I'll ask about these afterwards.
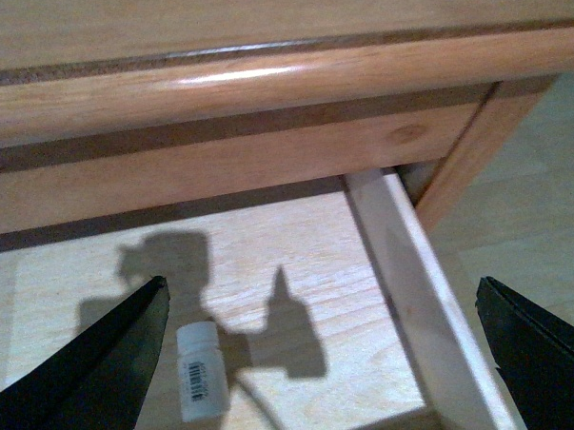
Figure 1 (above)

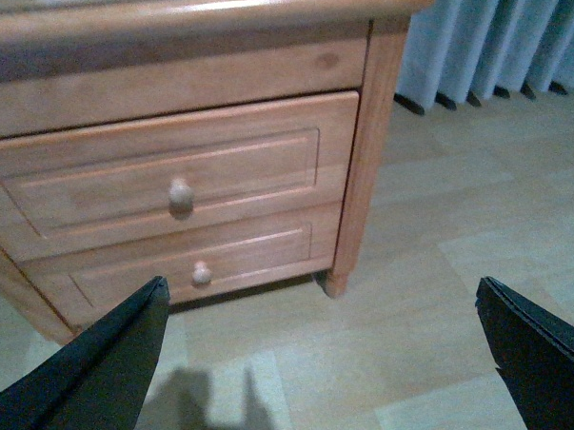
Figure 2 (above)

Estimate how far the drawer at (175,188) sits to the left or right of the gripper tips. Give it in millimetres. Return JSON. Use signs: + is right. {"right_mm": -122}
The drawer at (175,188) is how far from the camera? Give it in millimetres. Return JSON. {"result_mm": 377}
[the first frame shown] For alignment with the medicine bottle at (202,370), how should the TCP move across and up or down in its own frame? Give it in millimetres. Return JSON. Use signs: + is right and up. {"right_mm": -62, "up_mm": -137}
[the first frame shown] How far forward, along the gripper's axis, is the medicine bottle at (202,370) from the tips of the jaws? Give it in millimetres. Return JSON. {"result_mm": 76}
